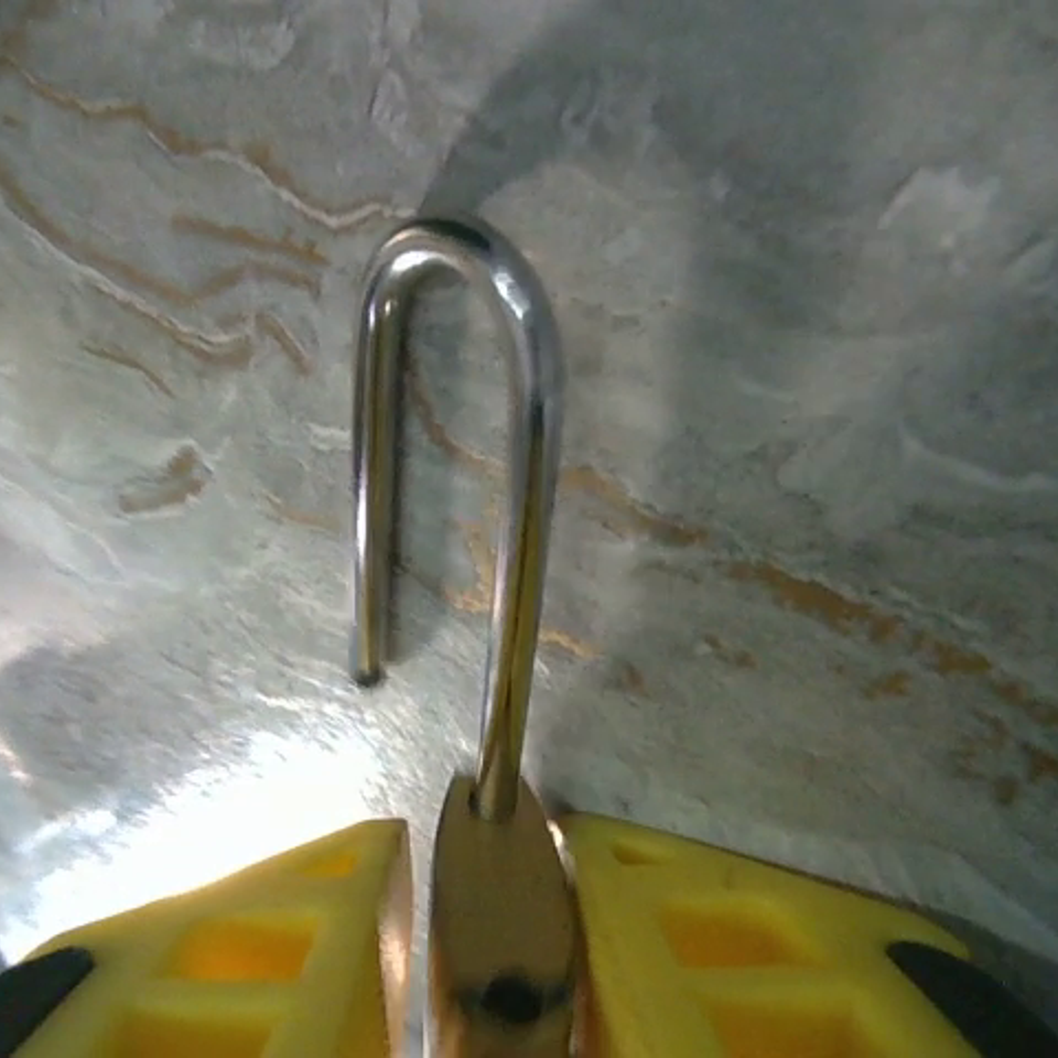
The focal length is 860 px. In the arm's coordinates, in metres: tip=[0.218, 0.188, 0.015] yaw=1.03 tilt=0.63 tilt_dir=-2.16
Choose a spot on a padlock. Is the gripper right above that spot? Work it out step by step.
Padlock: at (490, 970)
Where the gripper would land: (516, 831)
Offset right in the image ≈ 0.011 m, ignoring height (the point only appears left of the landing spot because of the viewpoint)
Offset up in the image ≈ 0.008 m, ignoring height (the point only appears below the landing spot because of the viewpoint)
Image right, in the arm's axes = (cos(yaw), sin(yaw)) = (cos(1.03), sin(1.03)) = (0.515, 0.857)
Image up, in the arm's axes = (-sin(yaw), cos(yaw)) = (-0.857, 0.515)
Move = offset right × image right + offset up × image up = 0.011 × (0.515, 0.857) + 0.008 × (-0.857, 0.515) = (-0.001, 0.014) m
Target = tip + move = (0.218, 0.188) + (-0.001, 0.014) = (0.217, 0.202) m
Distance to move = √((-0.001)² + 0.014²) = 0.014 m
Lined up (within 0.02 m)? 0.014 < 0.02, so yes
